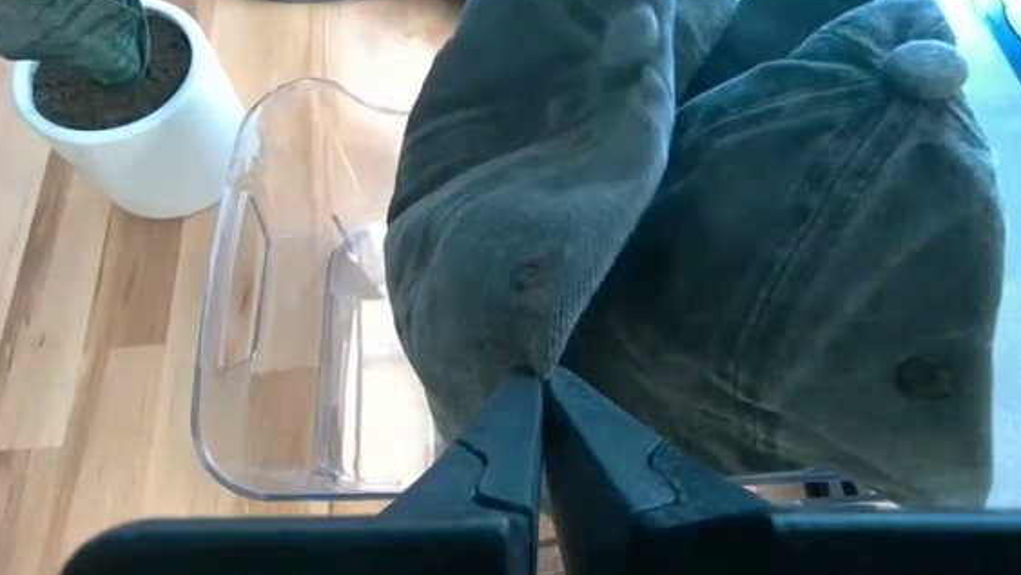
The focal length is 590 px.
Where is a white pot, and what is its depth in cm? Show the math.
Pixel: (156, 160)
Opposite edges: (65, 158), (225, 76)
Size in the image = sqrt((225 - 65)**2 + (158 - 76)**2) = 180 px
True size ~ 8.9 cm
Depth = focal length * true size / size in the image = 590 * 8.9 / 180 = 29.2 cm
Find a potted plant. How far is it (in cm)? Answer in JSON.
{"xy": [124, 91], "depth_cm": 29.4}
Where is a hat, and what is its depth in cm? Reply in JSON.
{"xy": [535, 151], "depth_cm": 14.4}
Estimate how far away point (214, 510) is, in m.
0.280
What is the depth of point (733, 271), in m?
0.152
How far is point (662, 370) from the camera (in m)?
0.165
